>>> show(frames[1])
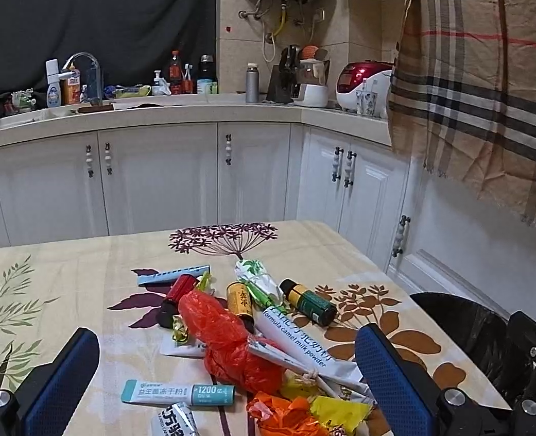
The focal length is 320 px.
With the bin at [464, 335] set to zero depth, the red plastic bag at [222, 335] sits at -9.4 inches.
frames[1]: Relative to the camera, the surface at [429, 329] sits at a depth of 11.8 inches.
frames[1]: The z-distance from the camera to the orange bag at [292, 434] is 6.2 inches.
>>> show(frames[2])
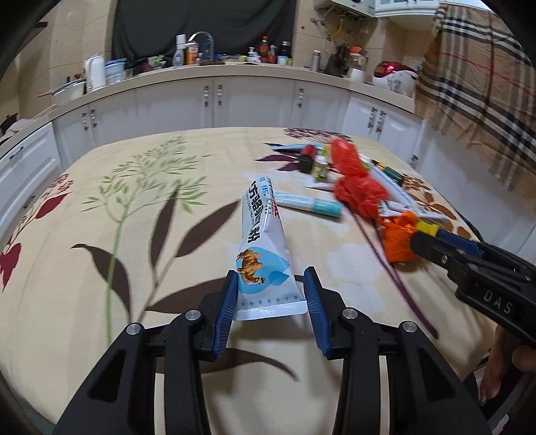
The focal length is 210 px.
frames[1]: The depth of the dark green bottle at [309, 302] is 12.1 inches.
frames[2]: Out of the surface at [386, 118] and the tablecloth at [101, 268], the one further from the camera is the surface at [386, 118].
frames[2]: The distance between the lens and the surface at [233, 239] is 6.9 inches.
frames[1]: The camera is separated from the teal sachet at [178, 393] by 7.9 inches.
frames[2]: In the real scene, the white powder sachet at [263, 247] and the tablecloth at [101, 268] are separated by 5.8 inches, point to point.
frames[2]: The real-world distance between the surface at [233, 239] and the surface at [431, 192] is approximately 14.1 inches.
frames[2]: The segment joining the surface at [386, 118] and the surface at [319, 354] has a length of 40.3 inches.
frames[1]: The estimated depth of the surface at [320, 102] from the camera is 54.2 inches.
